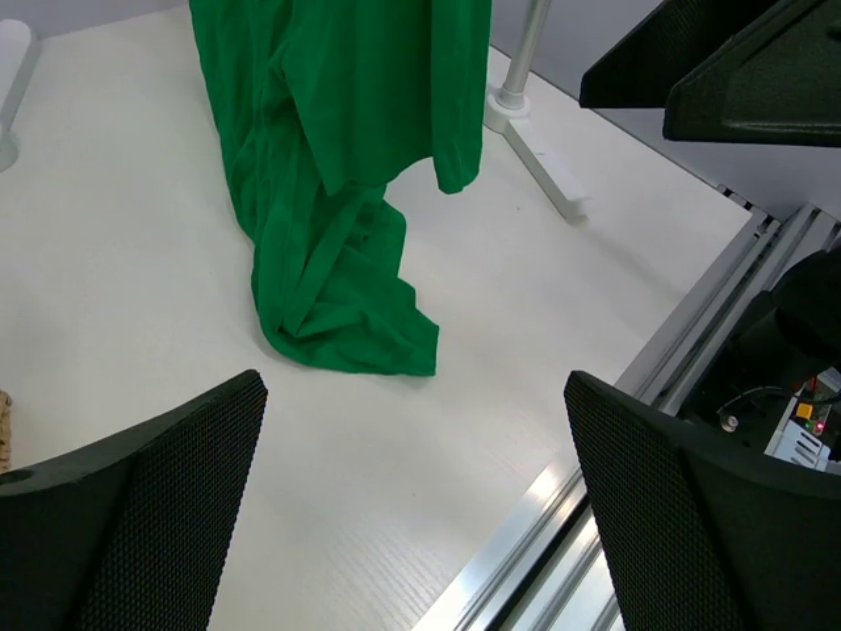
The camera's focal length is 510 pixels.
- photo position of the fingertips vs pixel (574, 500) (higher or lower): higher
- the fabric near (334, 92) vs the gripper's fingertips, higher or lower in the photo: higher
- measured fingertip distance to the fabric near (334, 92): 0.218 m
